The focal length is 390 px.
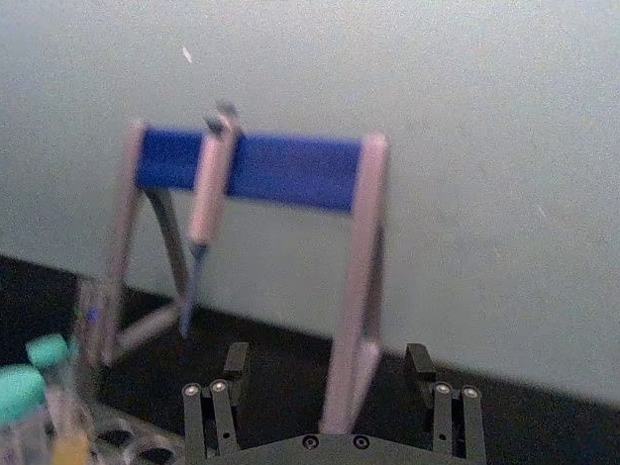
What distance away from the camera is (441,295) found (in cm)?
46.5

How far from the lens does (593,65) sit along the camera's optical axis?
36.5 cm

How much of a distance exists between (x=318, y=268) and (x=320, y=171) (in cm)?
18.9

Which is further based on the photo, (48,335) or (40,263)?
(40,263)

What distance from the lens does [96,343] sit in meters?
0.234

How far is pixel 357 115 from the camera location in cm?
45.1

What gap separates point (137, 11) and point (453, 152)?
1.481ft

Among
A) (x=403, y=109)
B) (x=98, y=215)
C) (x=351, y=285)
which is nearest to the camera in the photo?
(x=351, y=285)

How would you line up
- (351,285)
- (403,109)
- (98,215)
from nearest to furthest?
(351,285) → (403,109) → (98,215)

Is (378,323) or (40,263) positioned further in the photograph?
(40,263)

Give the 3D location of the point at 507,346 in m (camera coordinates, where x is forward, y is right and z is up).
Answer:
(0.452, 0.231, -0.134)

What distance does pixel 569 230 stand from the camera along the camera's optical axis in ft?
1.325

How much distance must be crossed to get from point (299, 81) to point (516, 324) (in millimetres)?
379

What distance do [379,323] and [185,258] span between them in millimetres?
303

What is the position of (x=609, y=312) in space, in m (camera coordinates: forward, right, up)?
(0.409, 0.317, -0.084)

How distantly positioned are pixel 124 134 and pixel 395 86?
1.311 ft

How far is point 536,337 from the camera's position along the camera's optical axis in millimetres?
439

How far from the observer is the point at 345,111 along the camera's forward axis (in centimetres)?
45.4

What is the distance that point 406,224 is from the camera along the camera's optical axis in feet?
1.510

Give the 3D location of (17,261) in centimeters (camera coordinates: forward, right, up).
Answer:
(71.0, -53.8, -5.4)

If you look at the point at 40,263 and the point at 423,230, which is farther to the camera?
the point at 40,263

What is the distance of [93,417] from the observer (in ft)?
0.893

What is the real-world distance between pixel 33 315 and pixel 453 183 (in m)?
0.576
